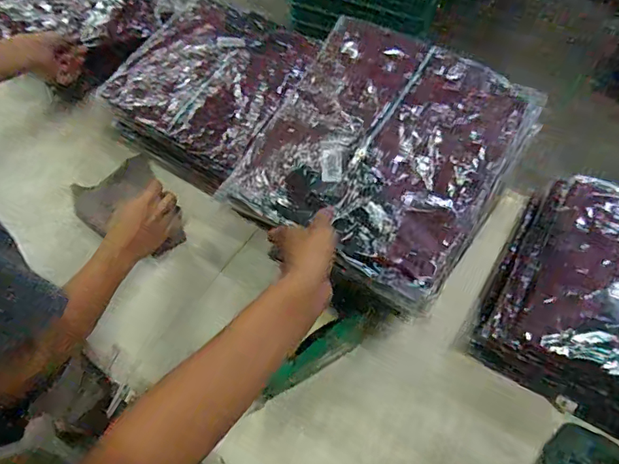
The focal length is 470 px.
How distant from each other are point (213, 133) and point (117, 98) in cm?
20.8

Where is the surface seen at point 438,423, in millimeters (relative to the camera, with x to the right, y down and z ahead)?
(186, 276, 702)

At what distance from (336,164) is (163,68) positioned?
0.474m

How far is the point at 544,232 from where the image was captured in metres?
0.761

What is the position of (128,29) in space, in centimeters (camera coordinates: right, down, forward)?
(-36.9, -41.4, 93.4)

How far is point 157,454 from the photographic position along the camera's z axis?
0.386 meters

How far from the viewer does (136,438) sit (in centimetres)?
37.6

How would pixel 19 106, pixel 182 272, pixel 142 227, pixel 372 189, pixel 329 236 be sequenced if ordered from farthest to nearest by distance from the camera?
1. pixel 19 106
2. pixel 182 272
3. pixel 142 227
4. pixel 372 189
5. pixel 329 236

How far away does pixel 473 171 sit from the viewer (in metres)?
0.612

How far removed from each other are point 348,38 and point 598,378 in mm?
572

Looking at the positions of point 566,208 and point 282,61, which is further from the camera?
point 282,61

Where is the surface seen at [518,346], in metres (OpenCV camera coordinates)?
(0.284, 0.155, 0.669)

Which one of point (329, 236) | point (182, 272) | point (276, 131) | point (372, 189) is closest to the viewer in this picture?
point (329, 236)

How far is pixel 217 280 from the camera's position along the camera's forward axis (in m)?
0.822

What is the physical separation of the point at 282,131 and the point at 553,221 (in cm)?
44.7

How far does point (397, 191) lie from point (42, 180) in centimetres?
81.5

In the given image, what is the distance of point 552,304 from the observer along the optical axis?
67.2 cm

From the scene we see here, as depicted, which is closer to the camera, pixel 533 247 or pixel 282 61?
pixel 533 247

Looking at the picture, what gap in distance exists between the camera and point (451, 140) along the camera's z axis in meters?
0.618

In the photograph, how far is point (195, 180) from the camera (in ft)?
2.651

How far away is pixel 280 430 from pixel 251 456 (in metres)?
0.053

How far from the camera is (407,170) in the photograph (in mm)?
600

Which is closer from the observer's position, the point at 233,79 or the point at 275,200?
the point at 275,200
